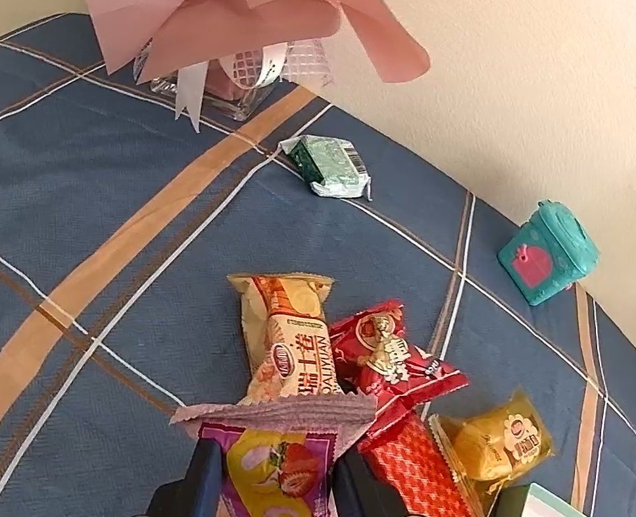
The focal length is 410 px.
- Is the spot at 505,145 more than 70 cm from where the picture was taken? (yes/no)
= no
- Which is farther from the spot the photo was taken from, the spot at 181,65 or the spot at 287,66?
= spot at 287,66
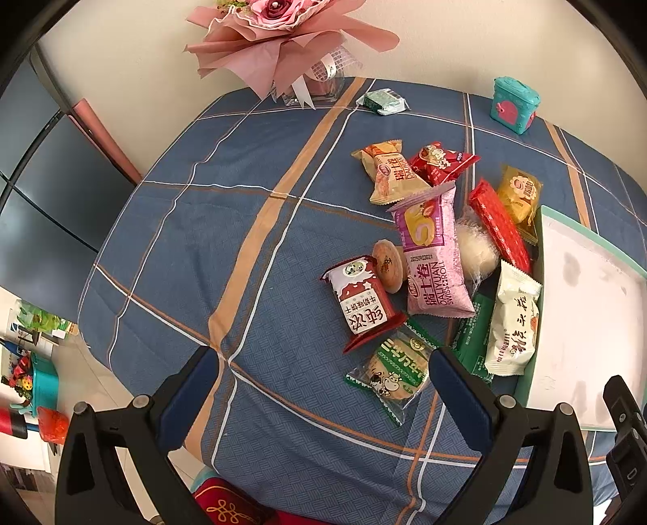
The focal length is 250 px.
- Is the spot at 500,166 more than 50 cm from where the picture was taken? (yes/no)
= no
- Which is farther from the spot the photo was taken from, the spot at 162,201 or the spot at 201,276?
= spot at 162,201
